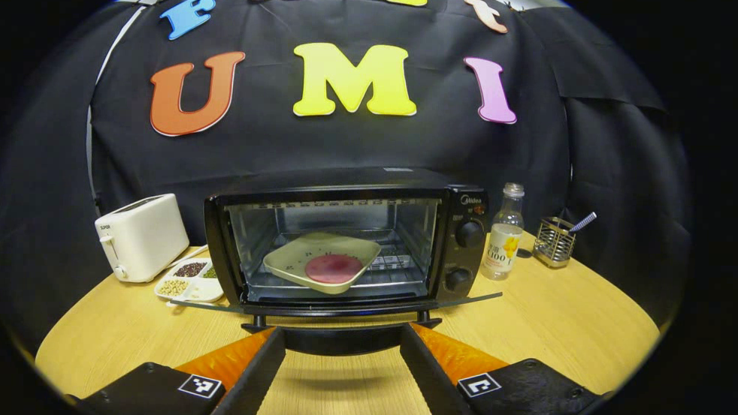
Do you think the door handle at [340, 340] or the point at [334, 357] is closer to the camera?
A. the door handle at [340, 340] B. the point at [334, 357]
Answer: A
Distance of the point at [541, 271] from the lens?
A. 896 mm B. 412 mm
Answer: B
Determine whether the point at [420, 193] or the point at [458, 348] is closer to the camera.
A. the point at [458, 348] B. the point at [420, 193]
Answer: A
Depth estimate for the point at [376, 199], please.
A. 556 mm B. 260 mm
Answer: B
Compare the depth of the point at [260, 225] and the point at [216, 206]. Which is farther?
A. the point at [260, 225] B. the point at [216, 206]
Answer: A
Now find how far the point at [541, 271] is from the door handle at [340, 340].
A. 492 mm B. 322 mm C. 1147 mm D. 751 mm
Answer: A
